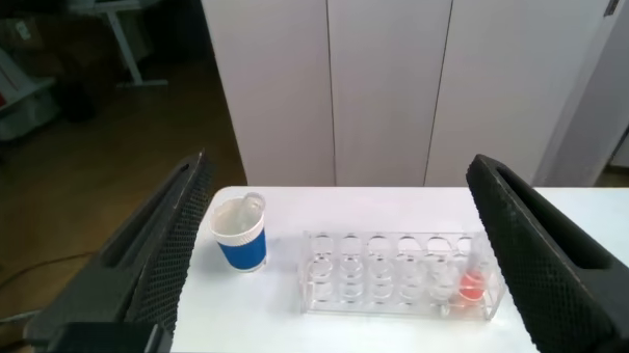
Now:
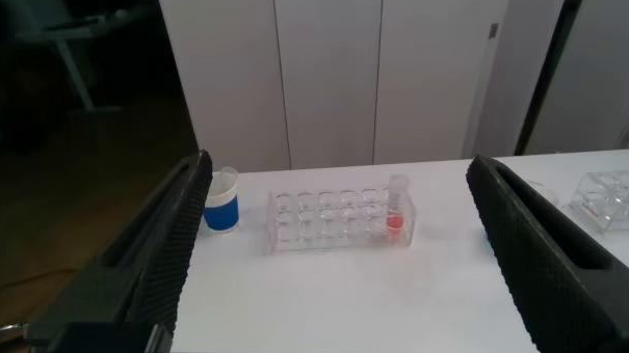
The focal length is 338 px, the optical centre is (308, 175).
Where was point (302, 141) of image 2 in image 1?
[348, 133]
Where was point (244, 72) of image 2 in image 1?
[288, 54]
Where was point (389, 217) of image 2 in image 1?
[463, 282]
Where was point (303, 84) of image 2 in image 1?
[353, 69]
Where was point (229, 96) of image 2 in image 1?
[269, 81]
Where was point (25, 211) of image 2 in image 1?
[73, 184]
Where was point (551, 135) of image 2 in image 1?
out of view
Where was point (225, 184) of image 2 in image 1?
[250, 217]
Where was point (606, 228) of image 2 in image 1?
out of view
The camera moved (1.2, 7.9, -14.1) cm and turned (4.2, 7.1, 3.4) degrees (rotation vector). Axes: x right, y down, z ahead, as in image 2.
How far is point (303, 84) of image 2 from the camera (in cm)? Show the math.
Match in image 1: (353, 69)
Lens distortion: small
With the camera's turn undone = (353, 69) rotated by (-4.2, -7.1, -3.4) degrees = (305, 95)
Parallax in y = 95 − 84 = 11 px
Pixels from centre = 95 − 175 = -80 px
Depth = (focal length × move down − pixels from centre × move ahead) ÷ parallax = (338 × 7.9 − (-80) × (-14.1)) ÷ 11 = (2670.2 − 1128) ÷ 11 = 1542.2 ÷ 11 = 140.2 cm
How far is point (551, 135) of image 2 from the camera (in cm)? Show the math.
Match in image 1: out of view, so can't triangulate
Depth ≈ 172.8 cm
